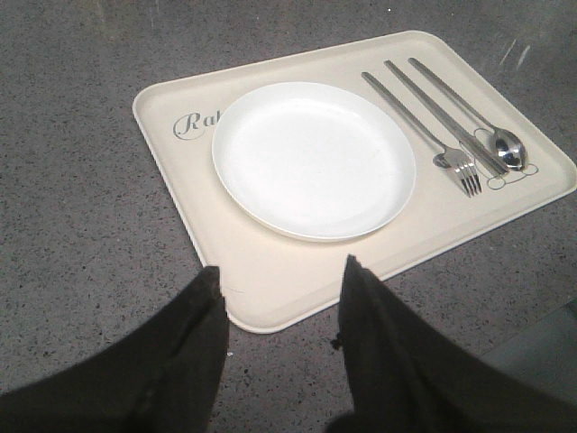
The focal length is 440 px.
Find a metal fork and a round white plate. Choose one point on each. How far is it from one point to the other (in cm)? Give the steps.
Metal fork: pixel (448, 156), depth ≈ 42.9 cm
Round white plate: pixel (313, 158), depth ≈ 40.8 cm
Gap in the image plane ≈ 13.2 cm
Depth gap = 42.9 − 40.8 = 2.1 cm
Straight-line distance = √(gap in the image plane² + depth gap²) = √(13.2² + 2.1²) = 13.4 cm
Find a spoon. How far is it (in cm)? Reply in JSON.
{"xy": [506, 147], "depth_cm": 44.8}
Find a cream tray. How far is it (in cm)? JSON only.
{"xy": [270, 280], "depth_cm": 33.4}
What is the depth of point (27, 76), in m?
0.427
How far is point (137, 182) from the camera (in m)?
0.371
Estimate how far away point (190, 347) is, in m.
0.085
